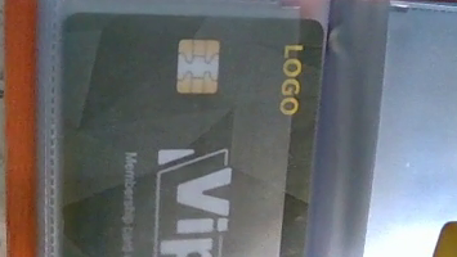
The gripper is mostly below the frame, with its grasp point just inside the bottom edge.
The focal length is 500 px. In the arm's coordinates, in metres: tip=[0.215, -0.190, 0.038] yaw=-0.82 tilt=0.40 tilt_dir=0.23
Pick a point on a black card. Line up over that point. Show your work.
Black card: at (178, 193)
Going straight down, the gripper lands at: (165, 201)
Gap right in the image ≈ 0.003 m
Gap up in the image ≈ 0.002 m
Image right, in the arm's axes = (cos(yaw), sin(yaw)) = (cos(-0.82), sin(-0.82)) = (0.682, -0.731)
Image up, in the arm's axes = (-sin(yaw), cos(yaw)) = (0.731, 0.682)
Move = gap right · image right + gap up · image up = 0.003 · (0.682, -0.731) + 0.002 · (0.731, 0.682) = (0.004, -0.001) m
Target = tip + move = (0.215, -0.190) + (0.004, -0.001) = (0.219, -0.191) m
Length of the move = √(0.004² + (-0.001)²) = 0.004 m
Lined up to begin with (within 0.02 m)? 0.004 < 0.02, so yes
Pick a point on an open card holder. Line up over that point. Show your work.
Open card holder: at (21, 141)
Going straight down, the gripper lands at: (165, 201)
Gap right in the image ≈ -0.032 m
Gap up in the image ≈ 0.014 m
Image right, in the arm's axes = (cos(yaw), sin(yaw)) = (cos(-0.82), sin(-0.82)) = (0.682, -0.731)
Image up, in the arm's axes = (-sin(yaw), cos(yaw)) = (0.731, 0.682)
Move = gap right · image right + gap up · image up = -0.032 · (0.682, -0.731) + 0.014 · (0.731, 0.682) = (-0.012, 0.033) m
Target = tip + move = (0.215, -0.190) + (-0.012, 0.033) = (0.203, -0.157) m
Length of the move = √((-0.012)² + 0.033²) = 0.035 m
Lined up to begin with (within 0.02 m)? 0.035 ≥ 0.02, so no
